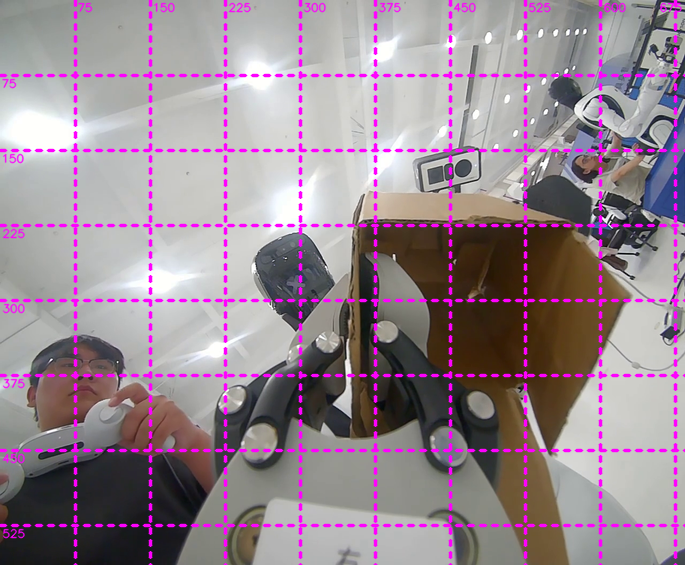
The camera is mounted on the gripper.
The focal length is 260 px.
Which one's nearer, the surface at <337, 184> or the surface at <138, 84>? the surface at <138, 84>
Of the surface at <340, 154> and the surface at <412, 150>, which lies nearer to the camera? the surface at <340, 154>
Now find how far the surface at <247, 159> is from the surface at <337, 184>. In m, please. around 1.44 m
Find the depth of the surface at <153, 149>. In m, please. around 2.89 m
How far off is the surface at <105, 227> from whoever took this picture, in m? around 2.92 m
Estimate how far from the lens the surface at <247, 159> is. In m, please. around 3.43 m
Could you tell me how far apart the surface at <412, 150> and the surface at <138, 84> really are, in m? around 4.10 m
